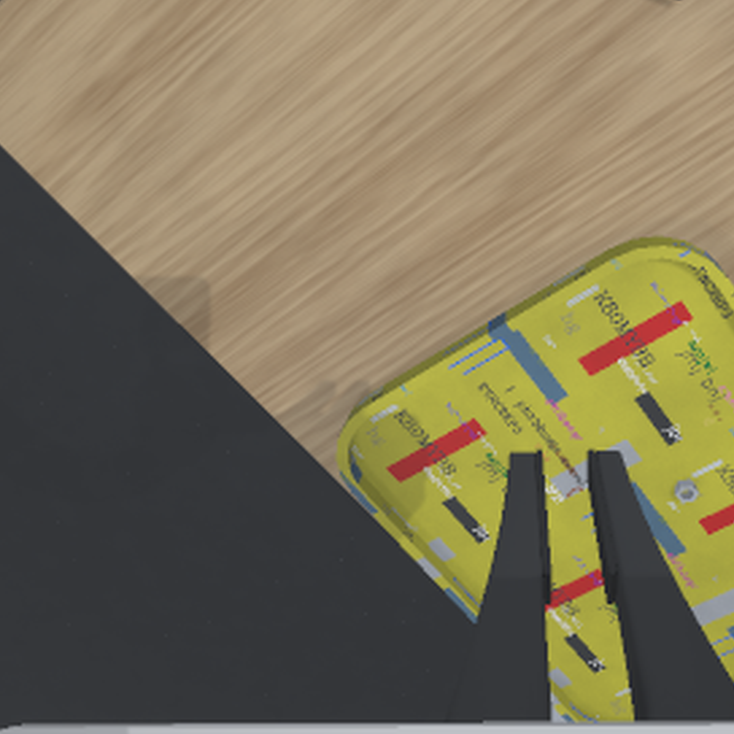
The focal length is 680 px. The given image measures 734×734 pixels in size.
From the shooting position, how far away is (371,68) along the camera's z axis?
0.26 meters

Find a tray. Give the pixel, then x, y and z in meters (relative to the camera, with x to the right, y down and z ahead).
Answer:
[675, 414], at (0.146, 0.023, 0.310)

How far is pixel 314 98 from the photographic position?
0.890 feet

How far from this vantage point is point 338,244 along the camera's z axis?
304 mm

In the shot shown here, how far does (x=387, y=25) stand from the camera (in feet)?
0.82

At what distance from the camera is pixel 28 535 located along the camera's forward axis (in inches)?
64.94

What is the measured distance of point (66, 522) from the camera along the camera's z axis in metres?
1.61

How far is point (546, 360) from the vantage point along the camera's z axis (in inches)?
12.18

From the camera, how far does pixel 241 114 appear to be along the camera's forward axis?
11.10 inches
